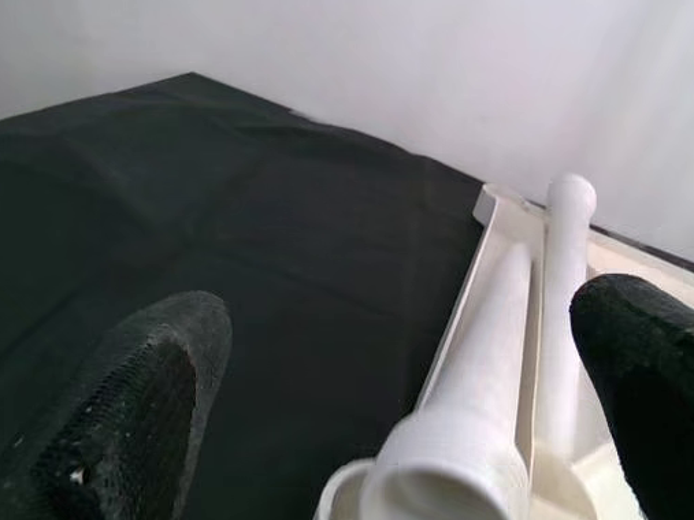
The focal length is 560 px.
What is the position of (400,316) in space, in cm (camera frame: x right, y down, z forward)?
(3.7, 3.9, 38.7)

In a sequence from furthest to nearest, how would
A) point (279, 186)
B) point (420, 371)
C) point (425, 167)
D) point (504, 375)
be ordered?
point (425, 167), point (279, 186), point (420, 371), point (504, 375)

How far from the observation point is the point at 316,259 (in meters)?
0.418

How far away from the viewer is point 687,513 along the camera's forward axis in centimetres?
7.0

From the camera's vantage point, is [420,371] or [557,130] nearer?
[420,371]

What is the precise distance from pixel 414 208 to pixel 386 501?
42.5 cm

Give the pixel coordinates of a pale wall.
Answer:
(394,13)

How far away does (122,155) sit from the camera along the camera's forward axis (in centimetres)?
45.8

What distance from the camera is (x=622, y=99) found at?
2.338 ft

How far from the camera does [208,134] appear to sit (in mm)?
560

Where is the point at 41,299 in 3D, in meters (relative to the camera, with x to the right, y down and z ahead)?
(-0.154, 0.019, 0.283)

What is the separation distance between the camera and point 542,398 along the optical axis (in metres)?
0.297

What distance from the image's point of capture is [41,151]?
0.418m

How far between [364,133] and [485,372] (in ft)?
1.869

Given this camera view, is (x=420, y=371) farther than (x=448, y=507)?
Yes

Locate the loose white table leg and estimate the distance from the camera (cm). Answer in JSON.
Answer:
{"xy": [466, 392], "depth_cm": 22.7}

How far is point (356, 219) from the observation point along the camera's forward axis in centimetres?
50.3

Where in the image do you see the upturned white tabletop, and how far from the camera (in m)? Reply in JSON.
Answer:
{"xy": [538, 464], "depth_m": 0.242}

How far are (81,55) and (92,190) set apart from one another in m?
0.548
